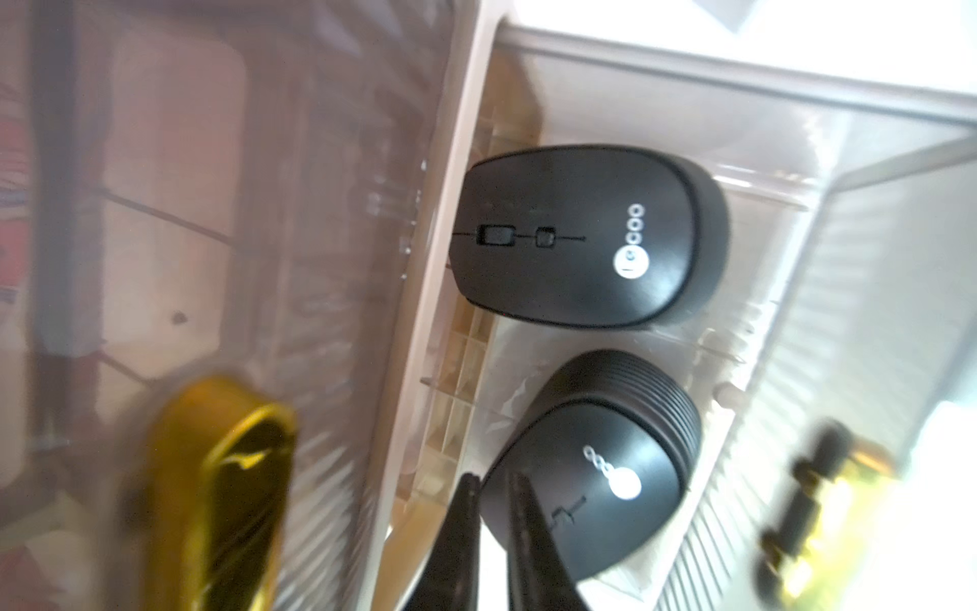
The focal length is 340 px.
Question: Based on this wrist cam shot, is the black oval wireless mouse at (592, 236) left of where the TCP is now? (Y/N)
Answer: N

Question: In this picture, how far from the camera is the black oval wireless mouse at (592, 236)? I need it in inches.
Answer: 4 inches

Question: How much higher or lower than the tool line is the black oval wireless mouse at (592, 236), as seen by the wrist camera? I need it in inches.
Answer: 2 inches up

